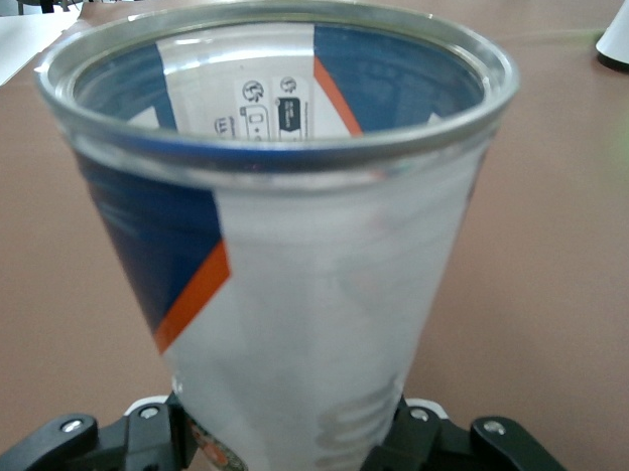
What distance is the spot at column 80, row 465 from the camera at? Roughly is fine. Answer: 10 cm
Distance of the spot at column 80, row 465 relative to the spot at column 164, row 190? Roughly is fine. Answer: 9 cm
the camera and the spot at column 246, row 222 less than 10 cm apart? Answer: Yes
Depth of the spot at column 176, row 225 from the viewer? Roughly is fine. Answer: 6 cm
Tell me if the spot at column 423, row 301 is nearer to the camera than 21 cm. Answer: Yes
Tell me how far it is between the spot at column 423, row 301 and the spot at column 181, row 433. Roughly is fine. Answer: 9 cm
